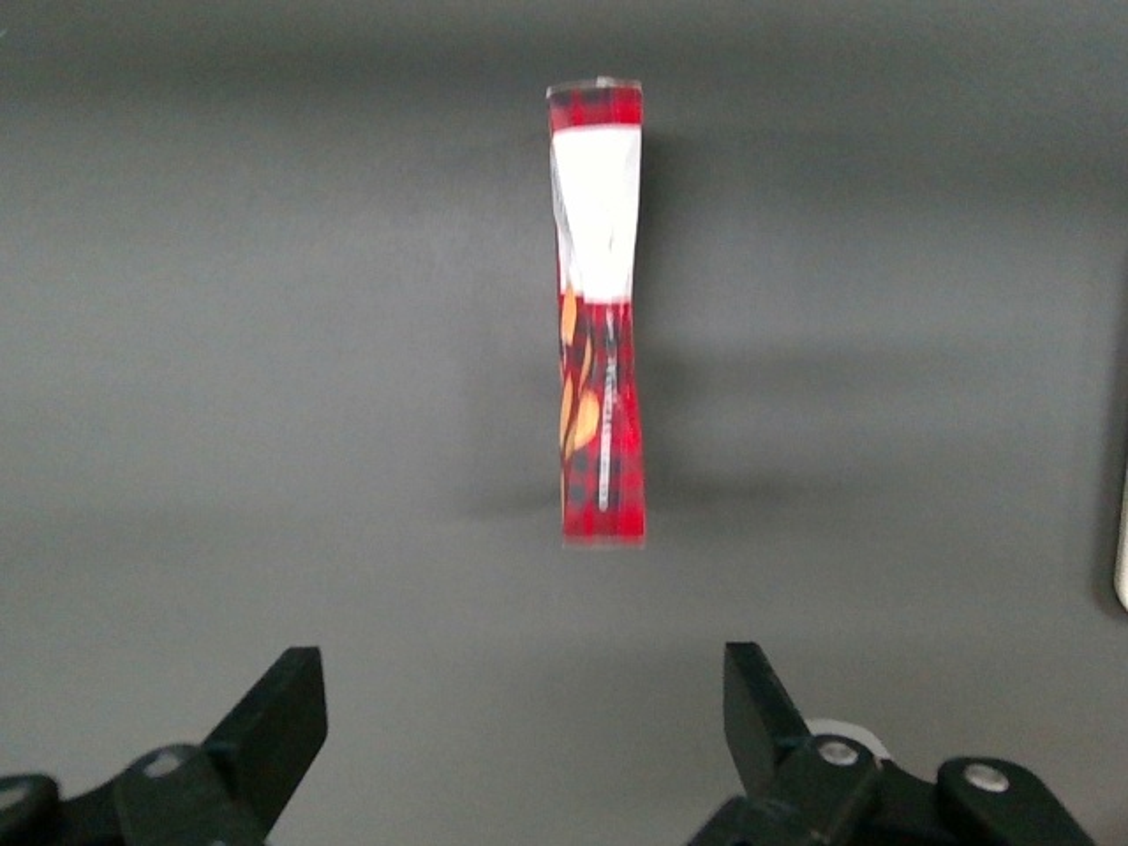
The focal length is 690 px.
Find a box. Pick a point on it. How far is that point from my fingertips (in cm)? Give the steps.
Where the fingertips would meet: pixel (518, 651), depth ≈ 16.3 cm
Box: pixel (598, 309), depth ≈ 31.9 cm
Ahead = object depth − fingertip depth = 31.9 − 16.3 = 15.6 cm
Right of the fingertips ≈ 2.6 cm
Down from the fingertips ≈ -11.0 cm
Total distance = √(ahead² + right² + down²) = √(15.6² + 2.6² + (-11.0)²) = 19.3 cm
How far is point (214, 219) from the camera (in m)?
0.399
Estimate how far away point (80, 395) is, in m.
0.425
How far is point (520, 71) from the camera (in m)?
0.378
